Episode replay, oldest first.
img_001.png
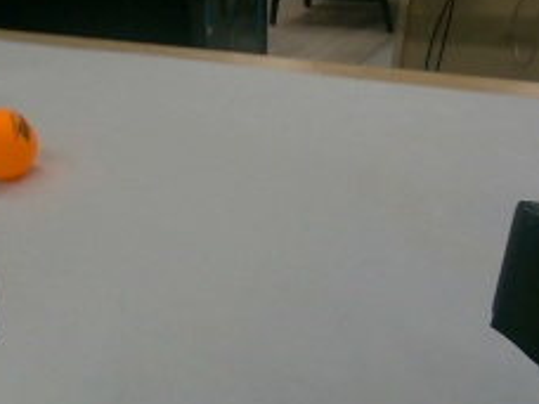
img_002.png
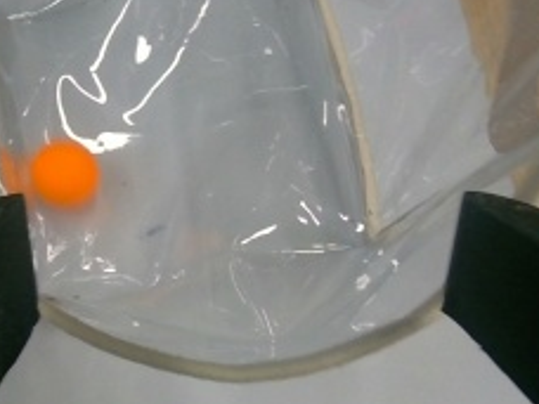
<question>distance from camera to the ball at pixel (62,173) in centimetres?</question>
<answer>about 28.3 centimeters</answer>
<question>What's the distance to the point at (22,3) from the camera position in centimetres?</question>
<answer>about 34.6 centimeters</answer>
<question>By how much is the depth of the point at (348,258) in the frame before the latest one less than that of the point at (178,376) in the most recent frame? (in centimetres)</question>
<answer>7.2 centimeters</answer>
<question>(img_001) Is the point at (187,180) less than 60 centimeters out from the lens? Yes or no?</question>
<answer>yes</answer>
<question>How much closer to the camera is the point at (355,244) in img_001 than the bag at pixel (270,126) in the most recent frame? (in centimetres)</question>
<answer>11.5 centimeters</answer>
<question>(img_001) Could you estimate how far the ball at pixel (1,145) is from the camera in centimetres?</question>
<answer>about 27.1 centimeters</answer>
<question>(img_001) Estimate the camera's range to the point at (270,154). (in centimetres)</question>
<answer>about 31.9 centimeters</answer>
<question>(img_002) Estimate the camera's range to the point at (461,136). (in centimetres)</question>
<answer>about 37.7 centimeters</answer>
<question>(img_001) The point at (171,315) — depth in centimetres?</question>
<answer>about 19.7 centimeters</answer>
